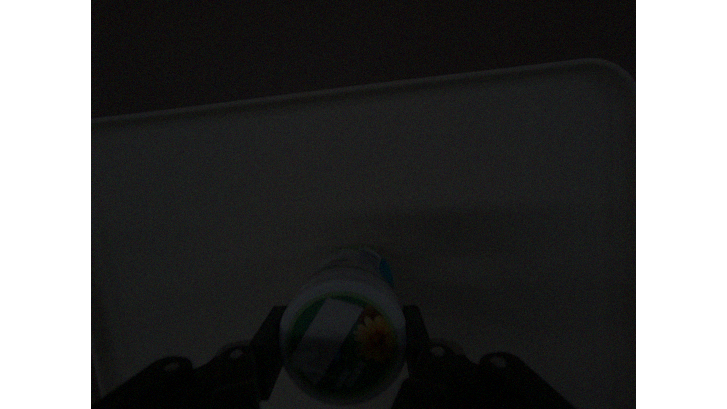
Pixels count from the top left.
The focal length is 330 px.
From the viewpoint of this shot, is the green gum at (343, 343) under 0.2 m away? yes
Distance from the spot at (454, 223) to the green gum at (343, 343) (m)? approximately 0.121 m
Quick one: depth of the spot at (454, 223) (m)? approximately 0.223 m
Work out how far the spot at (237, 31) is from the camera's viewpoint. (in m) approximately 0.215 m
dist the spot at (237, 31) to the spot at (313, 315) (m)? approximately 0.190 m
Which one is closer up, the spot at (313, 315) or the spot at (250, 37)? the spot at (313, 315)
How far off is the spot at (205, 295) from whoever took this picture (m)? approximately 0.237 m
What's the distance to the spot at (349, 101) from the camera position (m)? approximately 0.216 m
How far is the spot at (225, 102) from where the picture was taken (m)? approximately 0.218 m
